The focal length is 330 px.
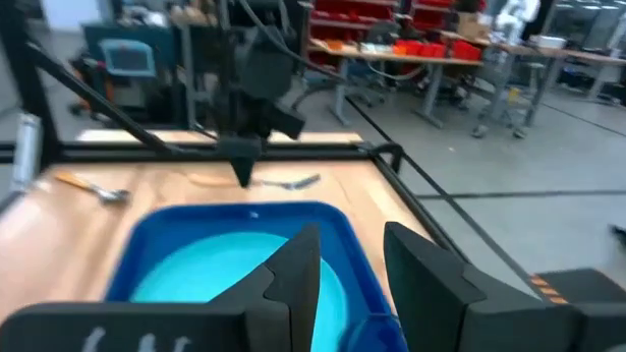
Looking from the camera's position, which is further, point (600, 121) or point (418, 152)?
point (600, 121)

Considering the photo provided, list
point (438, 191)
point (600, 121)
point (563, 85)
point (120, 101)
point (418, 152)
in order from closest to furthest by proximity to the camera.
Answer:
point (438, 191), point (120, 101), point (418, 152), point (600, 121), point (563, 85)

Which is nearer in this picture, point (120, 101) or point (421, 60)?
point (120, 101)

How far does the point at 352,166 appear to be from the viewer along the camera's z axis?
796 millimetres

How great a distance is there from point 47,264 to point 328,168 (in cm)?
53.3

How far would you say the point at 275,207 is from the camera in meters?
0.588

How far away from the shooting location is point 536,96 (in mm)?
3516

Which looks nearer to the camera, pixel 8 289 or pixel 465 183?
pixel 8 289

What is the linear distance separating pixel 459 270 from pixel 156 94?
3112mm

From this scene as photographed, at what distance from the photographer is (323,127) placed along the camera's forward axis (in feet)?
10.368

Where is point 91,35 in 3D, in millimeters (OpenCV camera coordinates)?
(-1459, -927, 2161)

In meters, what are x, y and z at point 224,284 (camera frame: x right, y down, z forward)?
(-0.118, 0.144, 0.436)

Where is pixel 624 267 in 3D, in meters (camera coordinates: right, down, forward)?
(1.767, 0.517, 1.804)

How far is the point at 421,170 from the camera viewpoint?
2.566 meters

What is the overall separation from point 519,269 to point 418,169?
3.445ft

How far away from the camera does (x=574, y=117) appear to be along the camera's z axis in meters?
4.455

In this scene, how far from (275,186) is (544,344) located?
2.143ft

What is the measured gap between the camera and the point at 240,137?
15.94 inches

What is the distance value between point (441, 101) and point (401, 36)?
4.266 feet

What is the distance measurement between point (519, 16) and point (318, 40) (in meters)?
1.884

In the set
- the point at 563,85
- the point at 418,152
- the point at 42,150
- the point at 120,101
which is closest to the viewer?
the point at 42,150

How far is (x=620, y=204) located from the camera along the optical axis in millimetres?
2426

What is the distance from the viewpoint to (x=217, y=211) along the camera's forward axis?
0.567 metres
